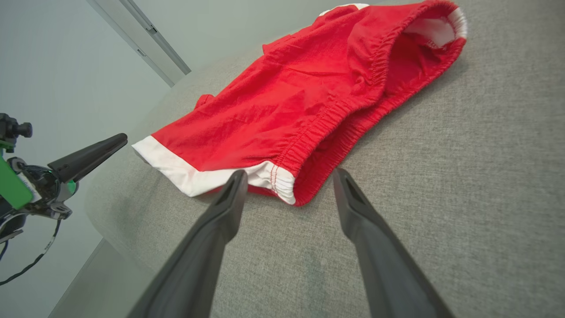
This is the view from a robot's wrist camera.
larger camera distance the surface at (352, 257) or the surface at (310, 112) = surface at (310, 112)
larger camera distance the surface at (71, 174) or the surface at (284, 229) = surface at (71, 174)
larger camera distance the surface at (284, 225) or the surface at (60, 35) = surface at (60, 35)
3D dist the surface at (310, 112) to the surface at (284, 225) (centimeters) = 9.4
